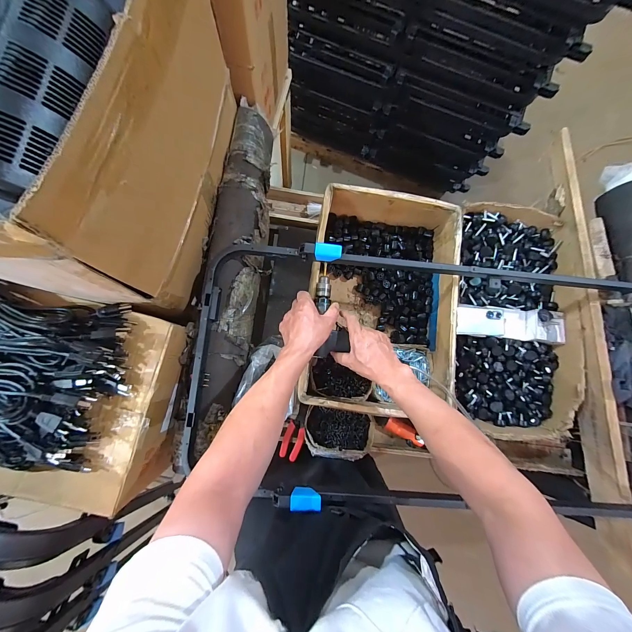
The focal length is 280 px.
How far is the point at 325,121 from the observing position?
150.8 cm

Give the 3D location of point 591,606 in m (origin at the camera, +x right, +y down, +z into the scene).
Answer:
(0.235, 0.249, 0.238)

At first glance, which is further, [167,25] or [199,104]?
[199,104]

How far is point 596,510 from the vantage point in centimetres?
70.1

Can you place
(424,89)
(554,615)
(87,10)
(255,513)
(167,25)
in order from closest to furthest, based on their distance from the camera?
(554,615), (87,10), (167,25), (255,513), (424,89)

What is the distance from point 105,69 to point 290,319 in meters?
0.400

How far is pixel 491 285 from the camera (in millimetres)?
625

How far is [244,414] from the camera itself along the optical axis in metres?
0.417

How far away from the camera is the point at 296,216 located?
2.942 ft

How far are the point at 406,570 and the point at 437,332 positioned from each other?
0.517 m

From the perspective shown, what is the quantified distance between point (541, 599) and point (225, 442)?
14.46 inches

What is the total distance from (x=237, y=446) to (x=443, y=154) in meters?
1.512

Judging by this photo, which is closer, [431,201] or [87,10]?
[87,10]

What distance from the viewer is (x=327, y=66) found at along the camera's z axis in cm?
119.9

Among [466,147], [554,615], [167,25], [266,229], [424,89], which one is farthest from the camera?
[466,147]

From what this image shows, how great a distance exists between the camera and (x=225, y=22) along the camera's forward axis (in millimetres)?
535

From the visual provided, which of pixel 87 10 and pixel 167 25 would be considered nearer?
pixel 87 10

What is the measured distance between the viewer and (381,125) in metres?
1.276

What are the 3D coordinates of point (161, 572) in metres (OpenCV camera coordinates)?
(-0.145, 0.241, 0.261)

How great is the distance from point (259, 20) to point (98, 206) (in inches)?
22.72

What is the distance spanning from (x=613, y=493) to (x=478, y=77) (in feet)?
4.291

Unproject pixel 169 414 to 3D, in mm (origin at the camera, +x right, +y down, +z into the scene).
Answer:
(-311, 210, 591)

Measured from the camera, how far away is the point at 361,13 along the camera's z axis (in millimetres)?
982
